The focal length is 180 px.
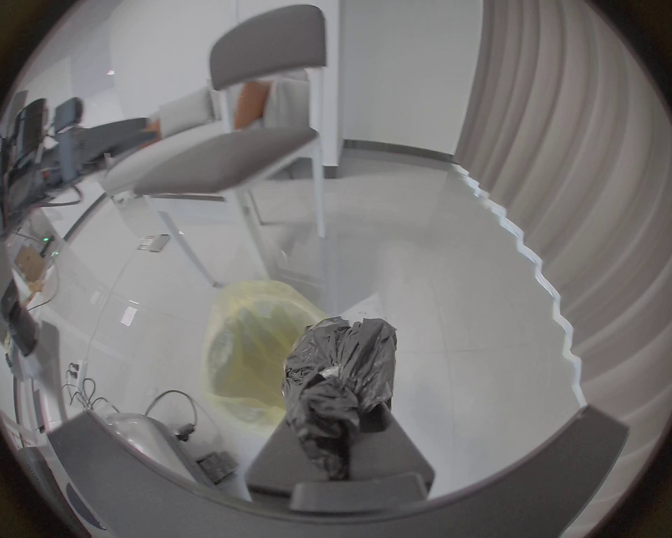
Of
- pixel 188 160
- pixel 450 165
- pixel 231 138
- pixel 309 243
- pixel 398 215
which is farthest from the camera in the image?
pixel 450 165

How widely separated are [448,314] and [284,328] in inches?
21.08

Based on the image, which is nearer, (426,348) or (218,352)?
(218,352)

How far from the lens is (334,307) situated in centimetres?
58.2

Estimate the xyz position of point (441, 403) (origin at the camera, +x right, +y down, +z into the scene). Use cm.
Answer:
(29.6, 37.3, 38.5)

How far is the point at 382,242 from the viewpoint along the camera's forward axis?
0.765 meters

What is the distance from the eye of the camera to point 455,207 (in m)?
0.981

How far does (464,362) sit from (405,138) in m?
1.805

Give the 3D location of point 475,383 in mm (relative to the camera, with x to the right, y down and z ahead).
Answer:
(424, 345, 407)

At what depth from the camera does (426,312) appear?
562 mm

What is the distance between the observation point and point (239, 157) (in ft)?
0.820

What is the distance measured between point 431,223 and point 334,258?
0.565 m

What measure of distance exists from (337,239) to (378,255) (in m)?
0.190

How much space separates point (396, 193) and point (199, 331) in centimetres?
120.7

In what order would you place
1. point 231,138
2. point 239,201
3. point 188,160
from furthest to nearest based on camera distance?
point 231,138
point 188,160
point 239,201

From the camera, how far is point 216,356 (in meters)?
0.263

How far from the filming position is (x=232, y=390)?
9.82 inches

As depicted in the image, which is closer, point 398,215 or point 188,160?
point 188,160

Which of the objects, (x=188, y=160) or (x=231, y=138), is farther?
(x=231, y=138)

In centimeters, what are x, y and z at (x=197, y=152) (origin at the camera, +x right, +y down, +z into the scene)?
(-34.2, -28.9, 33.1)

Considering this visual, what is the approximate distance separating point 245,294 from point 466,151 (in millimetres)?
2019

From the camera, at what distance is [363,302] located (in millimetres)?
590

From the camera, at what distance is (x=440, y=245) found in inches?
29.98
